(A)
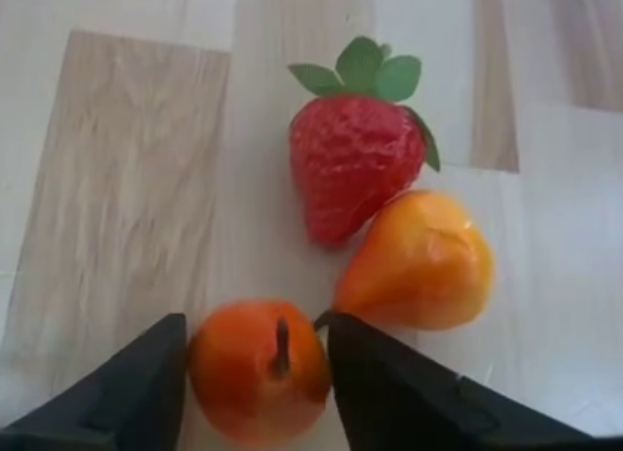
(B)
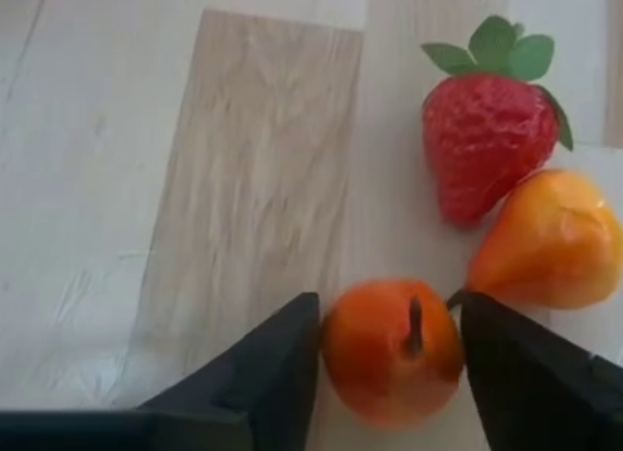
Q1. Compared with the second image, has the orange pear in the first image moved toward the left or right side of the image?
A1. left

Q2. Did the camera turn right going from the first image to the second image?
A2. no

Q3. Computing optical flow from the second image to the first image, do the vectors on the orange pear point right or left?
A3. left

